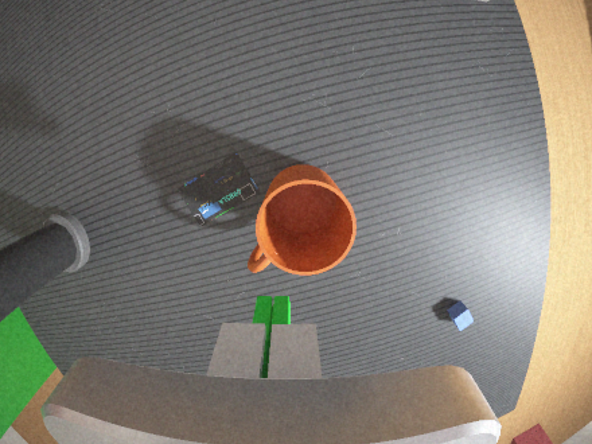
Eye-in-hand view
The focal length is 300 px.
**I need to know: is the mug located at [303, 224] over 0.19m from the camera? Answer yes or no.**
yes

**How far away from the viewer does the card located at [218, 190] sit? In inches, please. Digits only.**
13.2

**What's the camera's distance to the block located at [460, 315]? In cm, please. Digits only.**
36.6

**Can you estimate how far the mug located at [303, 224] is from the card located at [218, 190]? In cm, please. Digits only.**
10.6

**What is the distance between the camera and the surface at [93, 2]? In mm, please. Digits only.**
255

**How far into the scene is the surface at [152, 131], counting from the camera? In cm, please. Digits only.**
31.4

